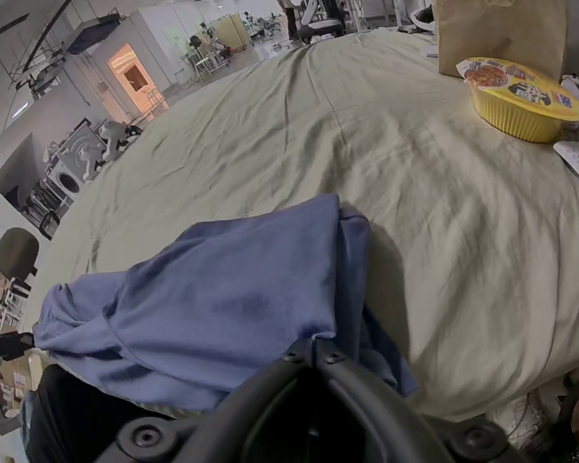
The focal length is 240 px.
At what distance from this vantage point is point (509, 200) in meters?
0.14

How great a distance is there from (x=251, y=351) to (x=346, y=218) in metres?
0.11

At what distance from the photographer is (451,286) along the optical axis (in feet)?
0.43

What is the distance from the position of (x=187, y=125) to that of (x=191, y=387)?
2.064 feet

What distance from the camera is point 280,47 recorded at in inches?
155.25

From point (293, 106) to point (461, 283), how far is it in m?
0.38

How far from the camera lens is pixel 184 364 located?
5.47 inches

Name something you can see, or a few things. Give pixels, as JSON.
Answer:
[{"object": "yellow bowl", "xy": [524, 103]}, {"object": "brown paper bag", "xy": [497, 9]}]

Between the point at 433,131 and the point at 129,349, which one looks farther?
the point at 433,131

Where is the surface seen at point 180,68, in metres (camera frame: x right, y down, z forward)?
(-3.154, -4.602, 5.226)

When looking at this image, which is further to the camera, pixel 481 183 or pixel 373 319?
pixel 481 183

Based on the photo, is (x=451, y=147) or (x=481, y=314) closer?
(x=481, y=314)

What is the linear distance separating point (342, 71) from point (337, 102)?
17.2cm

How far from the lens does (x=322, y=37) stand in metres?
2.57

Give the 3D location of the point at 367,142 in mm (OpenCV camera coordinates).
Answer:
(89, -105, 252)

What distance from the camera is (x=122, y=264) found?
298mm

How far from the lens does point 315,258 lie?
0.488 ft

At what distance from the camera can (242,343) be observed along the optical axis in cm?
13.5
